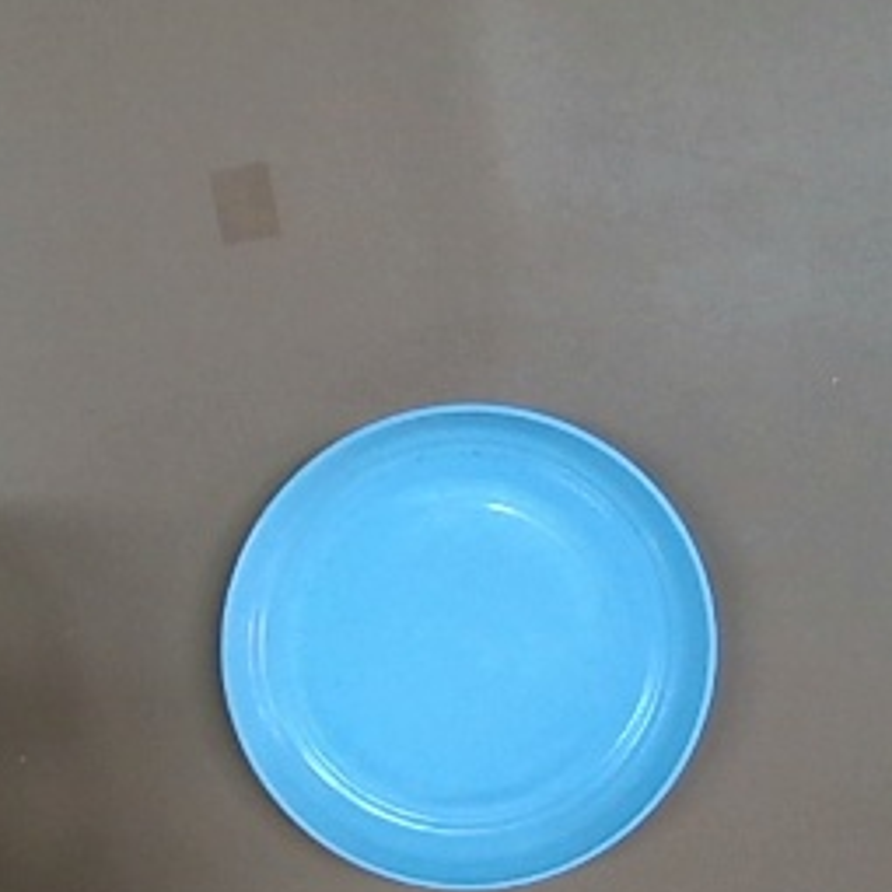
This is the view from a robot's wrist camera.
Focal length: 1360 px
Query: The blue plate seen at x=466, y=620 — how wide is it in reality?
A: 0.198 m
B: 0.104 m
Result: A
